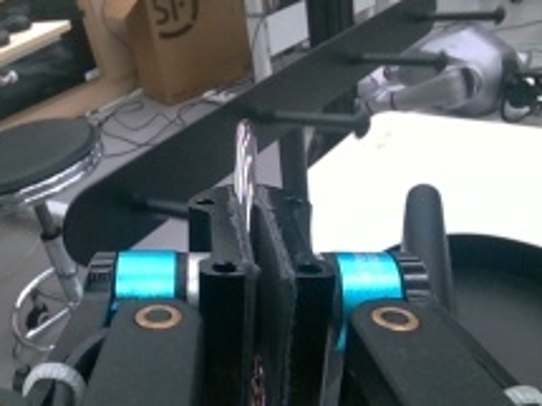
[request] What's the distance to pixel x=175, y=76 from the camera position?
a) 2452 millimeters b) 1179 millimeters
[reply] a) 2452 millimeters
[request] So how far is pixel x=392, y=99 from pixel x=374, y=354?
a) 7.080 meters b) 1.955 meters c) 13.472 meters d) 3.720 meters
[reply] b) 1.955 meters
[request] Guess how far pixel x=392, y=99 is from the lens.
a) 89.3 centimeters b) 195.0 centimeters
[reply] b) 195.0 centimeters
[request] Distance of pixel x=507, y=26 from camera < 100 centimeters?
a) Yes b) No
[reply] b) No
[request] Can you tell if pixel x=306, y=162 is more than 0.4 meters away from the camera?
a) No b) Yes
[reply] a) No
